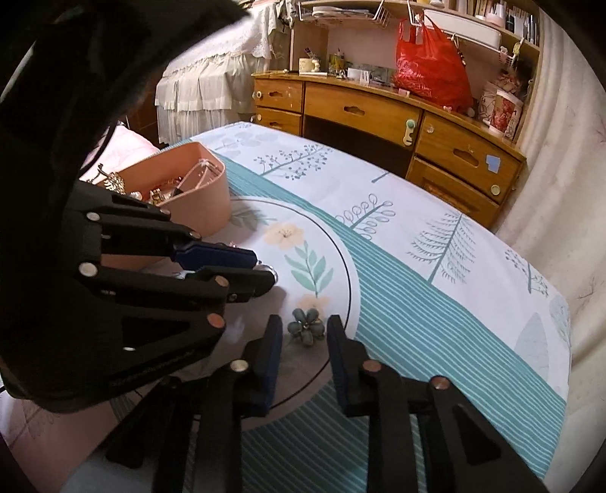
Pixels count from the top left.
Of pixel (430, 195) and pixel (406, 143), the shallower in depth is pixel (430, 195).
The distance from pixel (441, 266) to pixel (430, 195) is 12.3 centimeters.
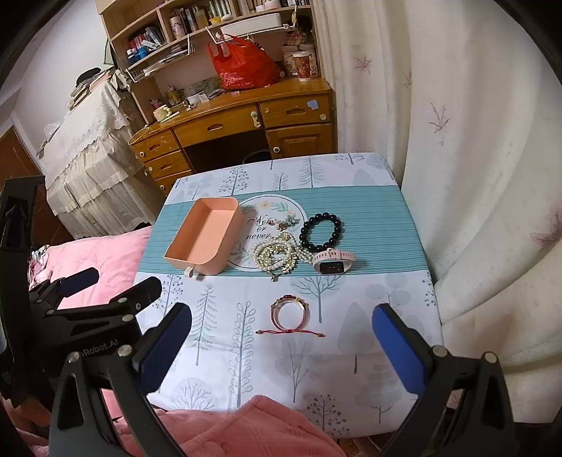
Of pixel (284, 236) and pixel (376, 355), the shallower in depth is pixel (376, 355).
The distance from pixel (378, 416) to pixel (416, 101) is 50.2 centimeters.
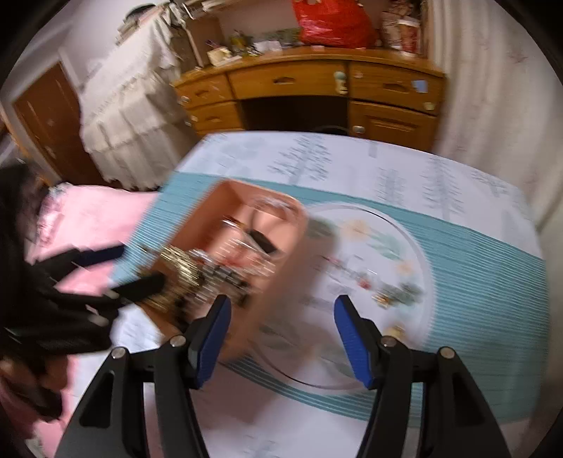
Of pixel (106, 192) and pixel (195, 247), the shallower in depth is pixel (195, 247).
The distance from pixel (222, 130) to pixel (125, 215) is 67.6 centimeters.
